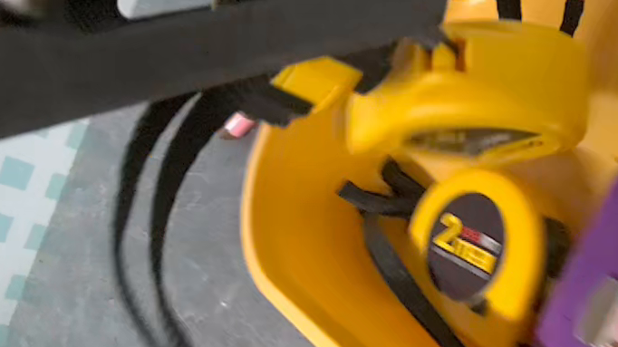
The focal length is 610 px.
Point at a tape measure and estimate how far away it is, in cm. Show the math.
Position in the image: (487, 242)
Edge pixels: (439, 308), (533, 203)
Apparent span = √((533 − 439)² + (308 − 203)²) = 141 px
Physical span ≈ 4.8 cm
Distance = focal length × physical span / apparent span = 610 × 4.8 / 141 = 20.8 cm
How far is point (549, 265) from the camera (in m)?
0.20
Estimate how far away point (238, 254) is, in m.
0.37
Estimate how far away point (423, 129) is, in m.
0.15
